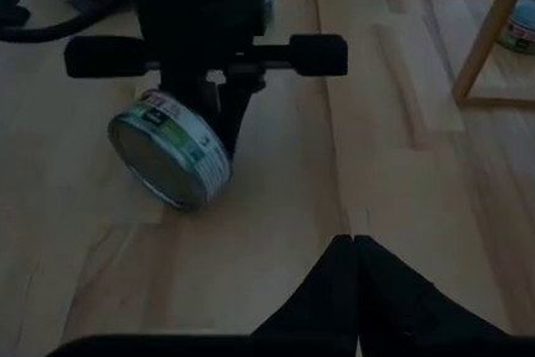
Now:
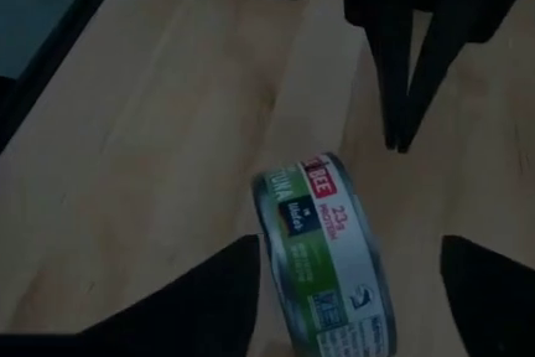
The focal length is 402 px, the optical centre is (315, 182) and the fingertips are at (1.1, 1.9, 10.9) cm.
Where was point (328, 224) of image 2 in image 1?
[172, 114]
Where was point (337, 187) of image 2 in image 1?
[166, 100]
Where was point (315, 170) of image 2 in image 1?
[147, 98]
